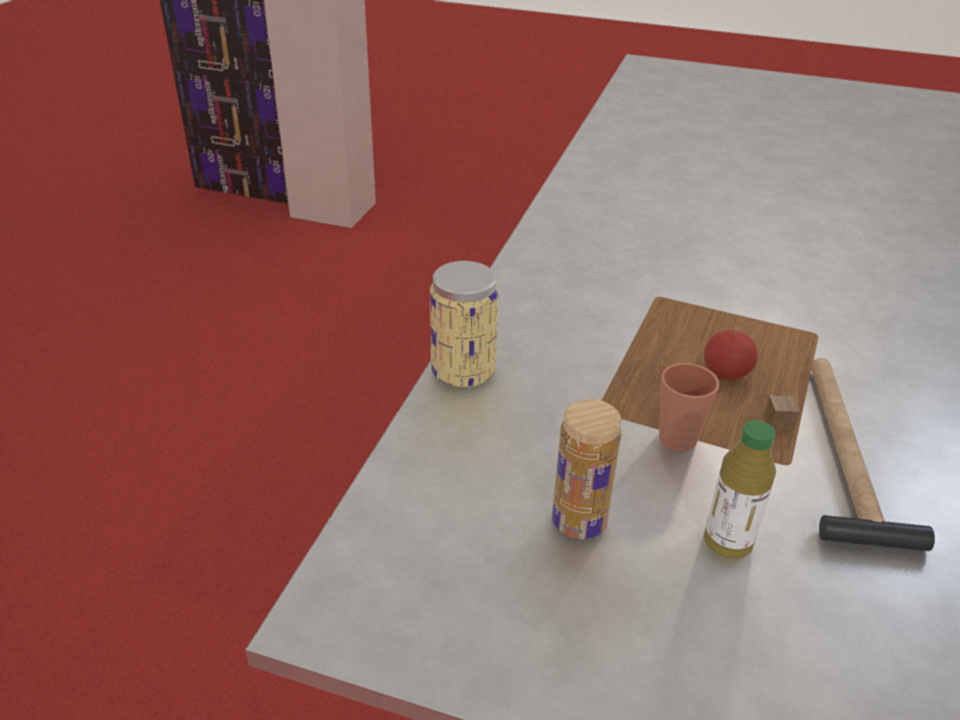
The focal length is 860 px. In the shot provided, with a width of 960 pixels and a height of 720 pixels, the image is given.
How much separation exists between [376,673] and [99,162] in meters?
3.163

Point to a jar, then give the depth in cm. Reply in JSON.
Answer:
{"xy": [463, 323], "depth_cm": 105.9}

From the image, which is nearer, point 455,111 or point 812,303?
point 812,303

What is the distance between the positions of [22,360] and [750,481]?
2139mm

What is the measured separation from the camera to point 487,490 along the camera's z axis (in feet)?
3.194

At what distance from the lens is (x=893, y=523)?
0.910 m

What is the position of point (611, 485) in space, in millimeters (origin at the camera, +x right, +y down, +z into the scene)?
(135, 129, 882)

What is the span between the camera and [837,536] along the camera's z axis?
90.8cm

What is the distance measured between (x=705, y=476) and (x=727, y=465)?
15.2cm

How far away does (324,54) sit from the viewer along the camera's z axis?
2661mm

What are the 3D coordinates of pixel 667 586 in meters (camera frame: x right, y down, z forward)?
(0.190, 0.229, 0.869)

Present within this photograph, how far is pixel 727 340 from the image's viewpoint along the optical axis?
111.7 centimetres

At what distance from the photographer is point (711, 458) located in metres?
1.025

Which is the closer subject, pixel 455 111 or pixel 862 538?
pixel 862 538

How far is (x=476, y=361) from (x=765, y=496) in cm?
40.0

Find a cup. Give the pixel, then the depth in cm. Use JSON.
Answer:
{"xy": [682, 408], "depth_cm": 98.7}

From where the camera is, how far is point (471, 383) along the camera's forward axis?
111.6cm

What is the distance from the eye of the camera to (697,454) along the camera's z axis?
1030 mm

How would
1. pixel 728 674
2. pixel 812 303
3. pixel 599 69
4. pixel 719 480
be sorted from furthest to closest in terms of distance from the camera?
pixel 599 69, pixel 812 303, pixel 719 480, pixel 728 674
